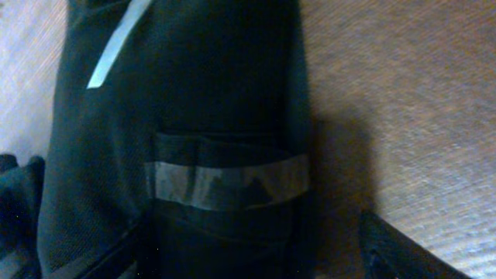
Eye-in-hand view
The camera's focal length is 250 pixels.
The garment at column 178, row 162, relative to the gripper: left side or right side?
left
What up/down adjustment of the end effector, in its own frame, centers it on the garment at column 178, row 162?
up by 3.2 cm
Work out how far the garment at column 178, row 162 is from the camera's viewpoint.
7.8 cm
